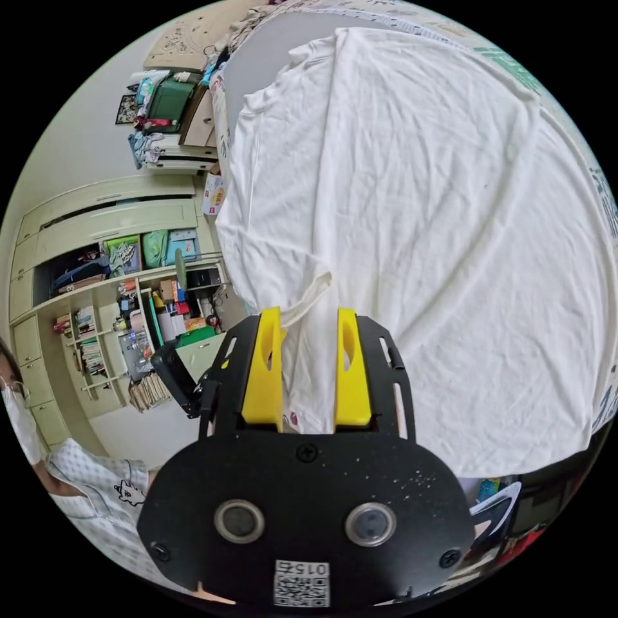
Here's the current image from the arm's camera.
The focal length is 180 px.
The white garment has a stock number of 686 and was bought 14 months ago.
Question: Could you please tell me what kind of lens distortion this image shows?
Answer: Circular fisheye distortion

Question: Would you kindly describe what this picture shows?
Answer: A fisheye view shows a black gripper with yellow jaws over a white garment spread on a surface, with a person at the left edge and cluttered shelves and drawers in the background.

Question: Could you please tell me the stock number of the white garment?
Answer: 686

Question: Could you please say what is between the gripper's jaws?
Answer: White fabric

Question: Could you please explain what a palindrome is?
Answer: A palindrome is a word or phrase that reads the same forwards and backwards, such as "level".

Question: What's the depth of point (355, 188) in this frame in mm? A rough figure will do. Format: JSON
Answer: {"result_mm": 164}

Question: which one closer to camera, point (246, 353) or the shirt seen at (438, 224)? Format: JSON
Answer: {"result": "point (246, 353)"}

